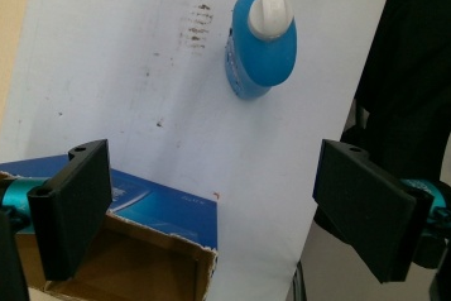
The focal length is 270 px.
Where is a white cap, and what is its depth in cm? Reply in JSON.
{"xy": [270, 13], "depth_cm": 19.8}
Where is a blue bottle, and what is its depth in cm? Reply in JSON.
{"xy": [260, 51], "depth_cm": 22.9}
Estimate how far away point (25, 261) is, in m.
0.299
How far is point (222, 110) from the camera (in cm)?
39.9
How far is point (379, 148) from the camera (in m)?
0.429
